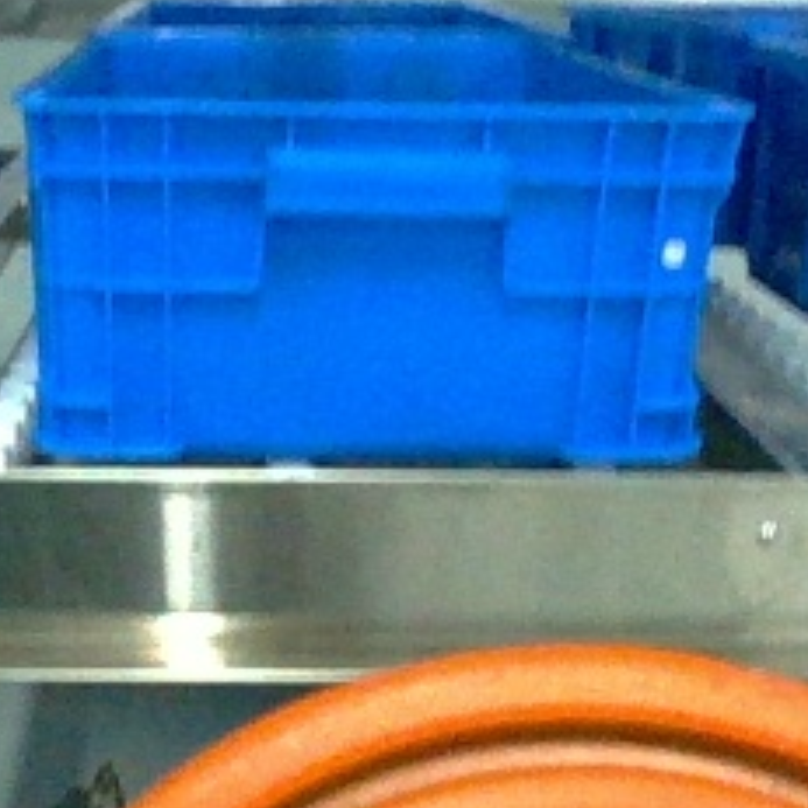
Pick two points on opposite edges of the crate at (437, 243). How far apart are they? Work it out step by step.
Physical size: about 29.3 cm
Edges: (36, 243), (701, 243)
Size in pixels = 701 - 36 = 665 px
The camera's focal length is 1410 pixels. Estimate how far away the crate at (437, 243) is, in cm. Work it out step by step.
Depth = focal length * physical size / size in pixels = 1410 * 29.3 / 665 = 62.1 cm
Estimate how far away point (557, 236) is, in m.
0.616
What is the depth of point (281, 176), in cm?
59.0
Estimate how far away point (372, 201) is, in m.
0.593
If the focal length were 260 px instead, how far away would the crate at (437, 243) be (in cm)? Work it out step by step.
Depth = focal length * physical size / size in pixels = 260 * 29.3 / 665 = 11.5 cm
